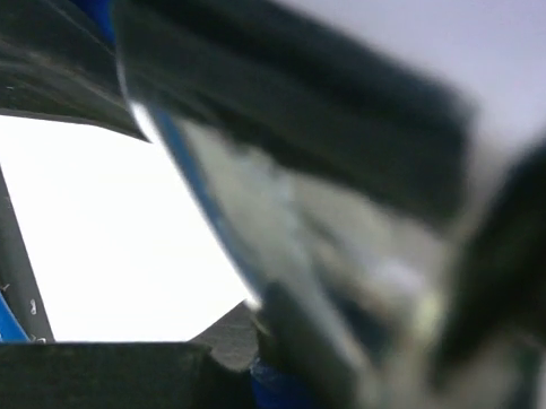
Could you estimate how far the surface at (192,219) is from the camera?
a: 19 centimeters b: 35 centimeters
-> b: 35 centimeters
which is deeper the surface at (93,31) or the surface at (208,280)
a: the surface at (93,31) b: the surface at (208,280)
-> b: the surface at (208,280)
What's the z-distance of the surface at (17,304) from the camera?
a: 36 centimeters b: 17 centimeters
-> a: 36 centimeters
How far does the camera sit from the surface at (100,334)?
a: 149 centimeters b: 17 centimeters c: 35 centimeters d: 73 centimeters
-> c: 35 centimeters
I'd like the distance from the camera to the surface at (143,267).
a: 18 centimeters b: 35 centimeters
-> b: 35 centimeters
Range to the surface at (32,382)?
a: 5 centimeters b: 7 centimeters c: 3 centimeters d: 9 centimeters
-> c: 3 centimeters
What distance is there between the surface at (32,382) and the surface at (208,280)?
a: 52 centimeters b: 32 centimeters c: 86 centimeters
-> b: 32 centimeters
